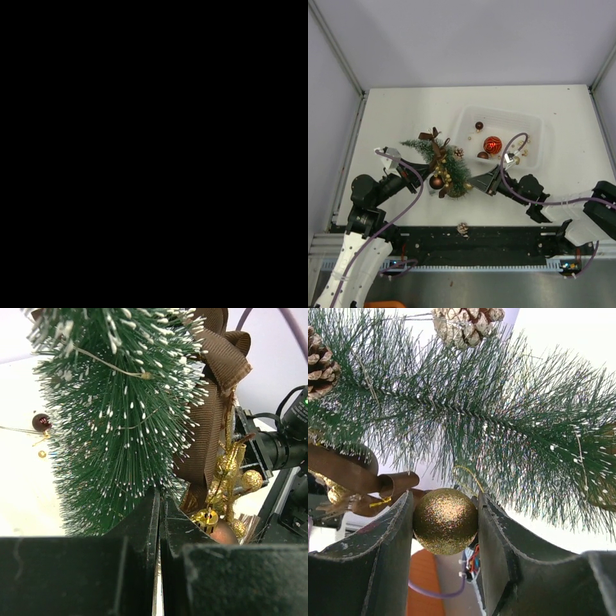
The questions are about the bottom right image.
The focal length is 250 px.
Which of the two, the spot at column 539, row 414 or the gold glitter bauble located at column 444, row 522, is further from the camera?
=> spot at column 539, row 414
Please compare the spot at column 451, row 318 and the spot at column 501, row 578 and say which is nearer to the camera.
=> spot at column 501, row 578
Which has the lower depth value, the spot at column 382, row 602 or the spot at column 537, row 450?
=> spot at column 382, row 602
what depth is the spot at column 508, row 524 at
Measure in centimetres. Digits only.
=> 9.6
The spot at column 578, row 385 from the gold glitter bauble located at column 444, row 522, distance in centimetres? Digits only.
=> 12.4
